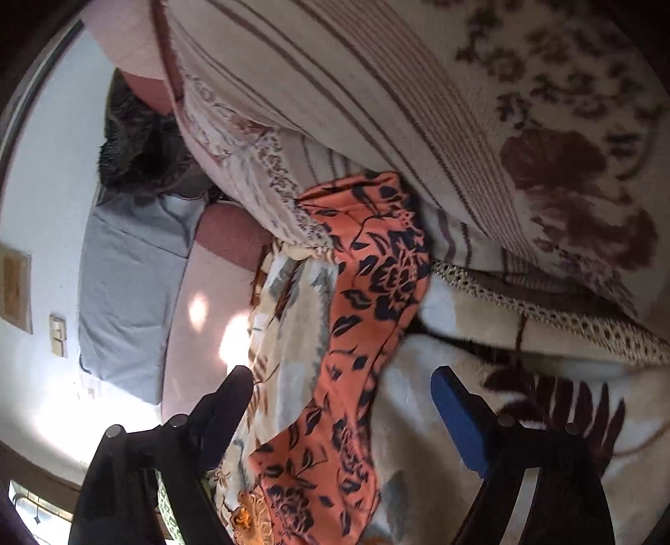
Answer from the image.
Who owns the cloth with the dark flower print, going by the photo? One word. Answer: Unknown
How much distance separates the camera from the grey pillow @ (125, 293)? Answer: 51.0 centimeters.
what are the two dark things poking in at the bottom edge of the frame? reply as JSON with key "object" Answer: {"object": "gripper fingers"}
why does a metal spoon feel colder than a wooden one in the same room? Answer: Metal conducts heat away from your hand faster than wood does.
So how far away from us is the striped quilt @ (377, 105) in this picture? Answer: 8.8 centimeters.
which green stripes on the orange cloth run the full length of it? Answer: The orange cloth has no green stripes, it has a dark floral and leaf print.
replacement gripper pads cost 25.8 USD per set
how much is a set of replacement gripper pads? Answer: 25.8 USD per set
